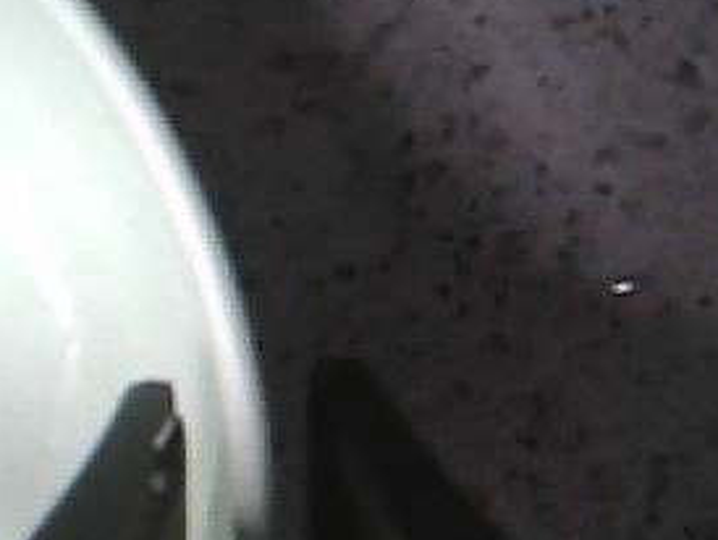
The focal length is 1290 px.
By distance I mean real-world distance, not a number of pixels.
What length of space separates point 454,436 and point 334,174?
0.03 meters

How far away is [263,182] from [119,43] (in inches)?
0.96

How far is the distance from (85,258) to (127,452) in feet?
0.16

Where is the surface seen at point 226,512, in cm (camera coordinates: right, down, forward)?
(-0.9, 1.7, 9.3)

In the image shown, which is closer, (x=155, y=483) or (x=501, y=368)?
(x=155, y=483)

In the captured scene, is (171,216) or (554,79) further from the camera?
(554,79)

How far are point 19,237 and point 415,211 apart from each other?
0.152ft

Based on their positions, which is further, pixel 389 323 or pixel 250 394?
pixel 389 323

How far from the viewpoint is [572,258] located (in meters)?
0.15

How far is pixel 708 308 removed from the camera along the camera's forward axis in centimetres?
15.2

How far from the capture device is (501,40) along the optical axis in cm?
15.0

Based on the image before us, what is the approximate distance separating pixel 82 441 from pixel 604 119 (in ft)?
0.23

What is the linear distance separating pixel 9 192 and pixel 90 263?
1.3 centimetres

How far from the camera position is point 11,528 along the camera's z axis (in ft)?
0.51

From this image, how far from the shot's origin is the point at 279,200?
0.502 ft

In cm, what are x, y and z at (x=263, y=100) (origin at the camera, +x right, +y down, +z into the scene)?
(-1.1, -2.0, 15.2)

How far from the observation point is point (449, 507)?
91mm

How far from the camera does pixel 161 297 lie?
0.429 feet

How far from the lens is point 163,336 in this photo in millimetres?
134

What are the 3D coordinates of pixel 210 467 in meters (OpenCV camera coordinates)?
(-0.011, 0.015, 0.099)

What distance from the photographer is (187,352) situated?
4.35 inches
